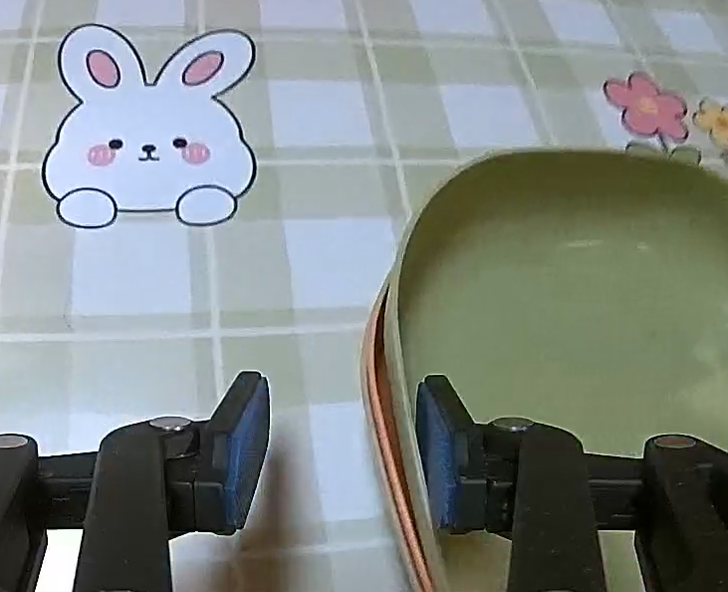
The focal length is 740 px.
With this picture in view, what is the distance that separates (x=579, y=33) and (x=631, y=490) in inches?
10.34

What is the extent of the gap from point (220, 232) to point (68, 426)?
0.073 meters

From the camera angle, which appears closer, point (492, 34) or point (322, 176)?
point (322, 176)

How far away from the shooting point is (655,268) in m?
0.206

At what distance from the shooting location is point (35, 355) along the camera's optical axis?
18.7 centimetres

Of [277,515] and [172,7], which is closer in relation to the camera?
[277,515]

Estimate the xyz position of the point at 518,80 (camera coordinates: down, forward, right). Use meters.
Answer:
(-0.083, 0.280, 0.061)

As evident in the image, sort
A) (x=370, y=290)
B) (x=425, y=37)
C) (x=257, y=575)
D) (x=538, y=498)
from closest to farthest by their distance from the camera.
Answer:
(x=538, y=498)
(x=257, y=575)
(x=370, y=290)
(x=425, y=37)

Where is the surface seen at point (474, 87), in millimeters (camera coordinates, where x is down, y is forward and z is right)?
(-78, 272, 42)

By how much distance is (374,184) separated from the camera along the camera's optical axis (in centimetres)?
23.9

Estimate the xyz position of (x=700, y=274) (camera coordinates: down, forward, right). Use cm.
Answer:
(-0.4, 20.3, 9.8)

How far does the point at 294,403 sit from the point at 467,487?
4.15 inches

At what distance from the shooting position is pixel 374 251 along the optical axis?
0.741 ft

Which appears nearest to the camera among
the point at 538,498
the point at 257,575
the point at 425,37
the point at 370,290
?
the point at 538,498

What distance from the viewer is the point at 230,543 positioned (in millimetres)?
174

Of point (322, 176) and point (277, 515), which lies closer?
point (277, 515)

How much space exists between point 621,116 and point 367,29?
0.108 m

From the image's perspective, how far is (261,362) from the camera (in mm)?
200

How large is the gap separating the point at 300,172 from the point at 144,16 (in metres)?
0.092

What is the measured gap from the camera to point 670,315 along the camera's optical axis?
200mm

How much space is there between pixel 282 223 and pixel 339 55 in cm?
8.0

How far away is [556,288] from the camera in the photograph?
7.92 inches

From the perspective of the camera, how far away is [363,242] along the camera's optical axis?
0.741 ft
